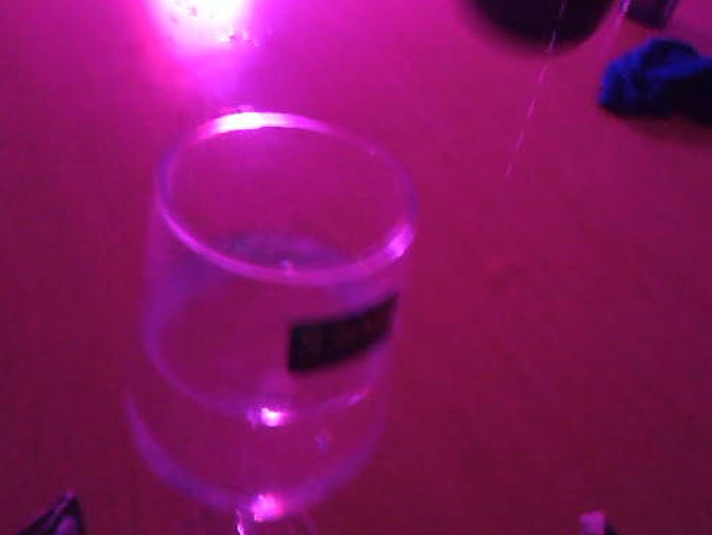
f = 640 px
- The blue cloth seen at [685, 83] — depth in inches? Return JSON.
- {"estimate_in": 26.2}
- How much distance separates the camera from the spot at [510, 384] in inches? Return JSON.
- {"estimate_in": 15.3}
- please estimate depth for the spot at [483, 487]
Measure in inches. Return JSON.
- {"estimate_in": 13.4}
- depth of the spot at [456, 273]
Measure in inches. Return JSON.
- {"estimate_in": 17.8}
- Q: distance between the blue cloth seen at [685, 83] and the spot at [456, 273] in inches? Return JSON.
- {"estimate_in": 15.8}
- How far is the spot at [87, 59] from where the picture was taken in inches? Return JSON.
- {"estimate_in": 22.5}
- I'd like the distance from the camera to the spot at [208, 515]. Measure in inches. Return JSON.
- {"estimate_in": 12.2}
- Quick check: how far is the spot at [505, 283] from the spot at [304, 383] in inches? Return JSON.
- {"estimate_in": 12.9}
